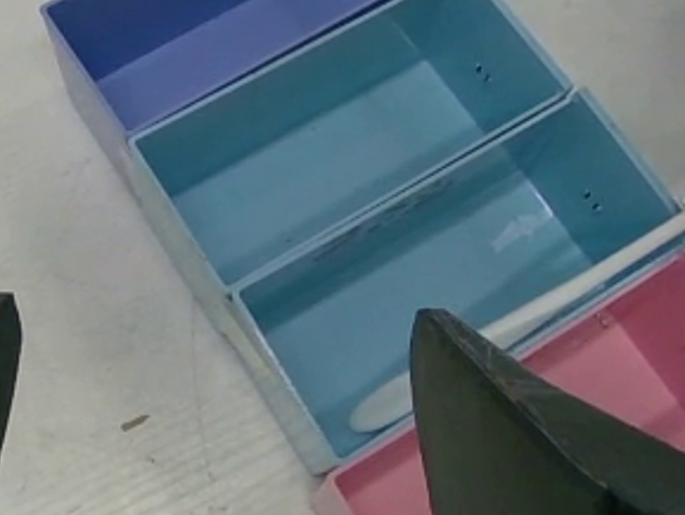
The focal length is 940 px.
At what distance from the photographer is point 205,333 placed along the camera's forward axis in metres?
0.409

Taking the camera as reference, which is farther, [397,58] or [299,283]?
[397,58]

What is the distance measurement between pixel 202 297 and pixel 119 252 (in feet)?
0.156

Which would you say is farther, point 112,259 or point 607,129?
point 112,259

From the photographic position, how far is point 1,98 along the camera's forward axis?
43.4cm

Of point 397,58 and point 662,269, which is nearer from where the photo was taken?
point 662,269

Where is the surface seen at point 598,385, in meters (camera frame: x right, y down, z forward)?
(0.110, 0.055, 0.420)

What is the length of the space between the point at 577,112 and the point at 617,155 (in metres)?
0.024

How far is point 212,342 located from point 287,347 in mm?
33

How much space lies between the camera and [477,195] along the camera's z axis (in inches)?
17.37

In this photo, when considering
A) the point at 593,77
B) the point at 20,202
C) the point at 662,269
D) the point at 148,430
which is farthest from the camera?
the point at 593,77

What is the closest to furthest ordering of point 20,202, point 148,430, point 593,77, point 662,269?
point 662,269 → point 148,430 → point 20,202 → point 593,77

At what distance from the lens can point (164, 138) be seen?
37.0 centimetres

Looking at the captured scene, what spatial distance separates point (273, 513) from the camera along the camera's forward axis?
1.270 feet

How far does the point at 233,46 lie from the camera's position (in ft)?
1.493

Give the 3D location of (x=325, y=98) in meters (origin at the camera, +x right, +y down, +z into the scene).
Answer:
(-0.008, -0.075, 0.437)

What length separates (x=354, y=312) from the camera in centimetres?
41.6

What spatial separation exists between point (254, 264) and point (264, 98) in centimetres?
7.4

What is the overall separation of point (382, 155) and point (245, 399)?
0.435 feet

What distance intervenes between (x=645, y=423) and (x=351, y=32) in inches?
8.21

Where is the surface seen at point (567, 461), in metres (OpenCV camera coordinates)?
(0.020, 0.018, 0.088)

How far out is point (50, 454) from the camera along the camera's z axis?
38.2 centimetres

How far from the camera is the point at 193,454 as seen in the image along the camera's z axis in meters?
0.391
